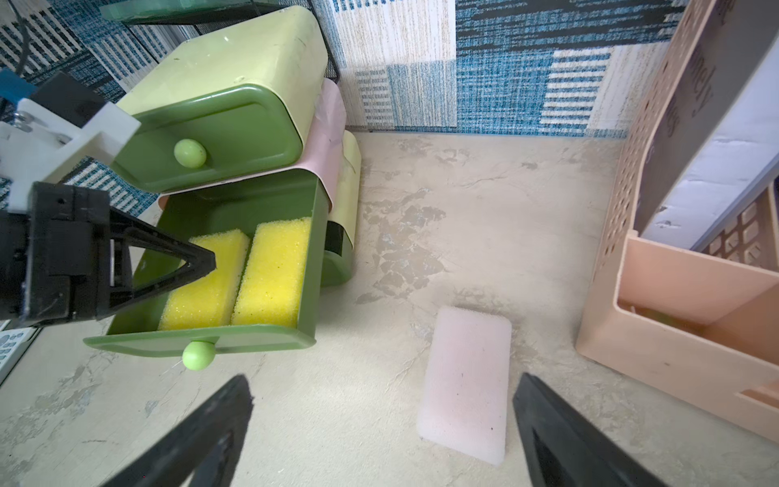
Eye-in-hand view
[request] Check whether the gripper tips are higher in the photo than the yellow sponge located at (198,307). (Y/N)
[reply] N
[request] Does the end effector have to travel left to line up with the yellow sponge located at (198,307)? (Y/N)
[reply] Y
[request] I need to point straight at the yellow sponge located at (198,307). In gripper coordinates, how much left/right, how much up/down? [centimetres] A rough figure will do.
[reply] 19 left, 9 down
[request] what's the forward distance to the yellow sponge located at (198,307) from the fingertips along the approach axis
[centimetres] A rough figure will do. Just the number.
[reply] 16
